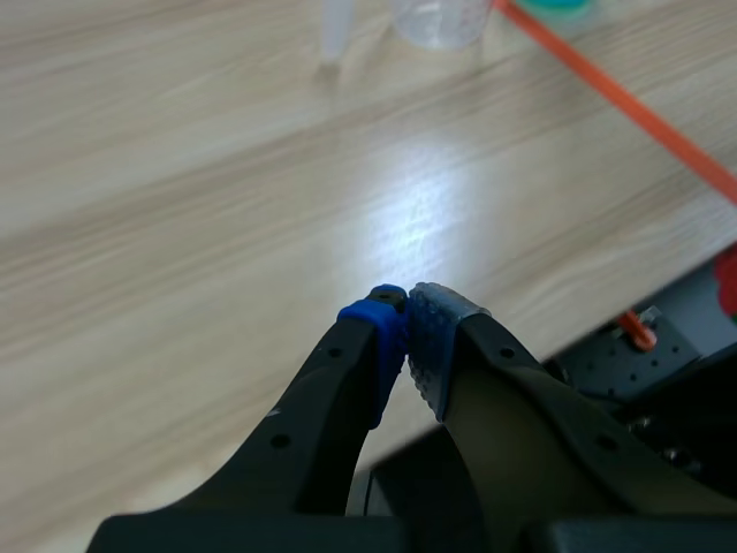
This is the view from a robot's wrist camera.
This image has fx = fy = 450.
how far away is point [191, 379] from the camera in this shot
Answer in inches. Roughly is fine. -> 8
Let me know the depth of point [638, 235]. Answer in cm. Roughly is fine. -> 27
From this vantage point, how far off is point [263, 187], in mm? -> 274
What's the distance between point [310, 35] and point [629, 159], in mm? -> 255
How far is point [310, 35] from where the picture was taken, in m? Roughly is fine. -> 0.36
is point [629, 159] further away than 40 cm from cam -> No
